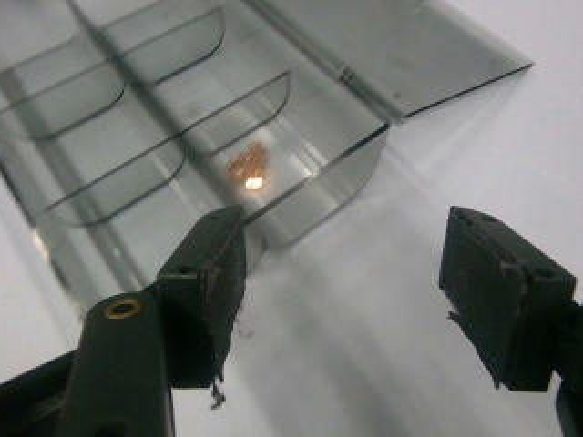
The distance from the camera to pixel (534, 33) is 24 cm.
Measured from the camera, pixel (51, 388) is 6 cm away.
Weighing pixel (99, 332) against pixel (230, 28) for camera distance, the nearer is pixel (99, 332).
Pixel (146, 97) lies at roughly 21 cm from the camera.
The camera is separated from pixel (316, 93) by 19 cm.
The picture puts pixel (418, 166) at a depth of 19 cm.
